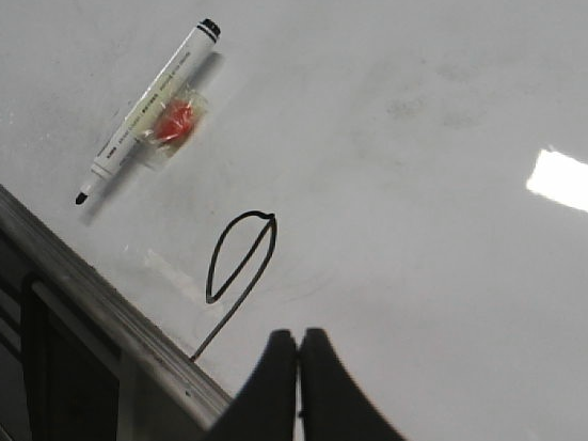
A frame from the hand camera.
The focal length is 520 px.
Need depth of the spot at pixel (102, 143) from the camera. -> Around 35.7 cm.
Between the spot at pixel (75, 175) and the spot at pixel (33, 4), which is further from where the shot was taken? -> The spot at pixel (33, 4) is more distant.
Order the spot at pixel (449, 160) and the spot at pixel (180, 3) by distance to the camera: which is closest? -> Pretty sure it's the spot at pixel (449, 160).
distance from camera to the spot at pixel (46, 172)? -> That's 36.5 cm.
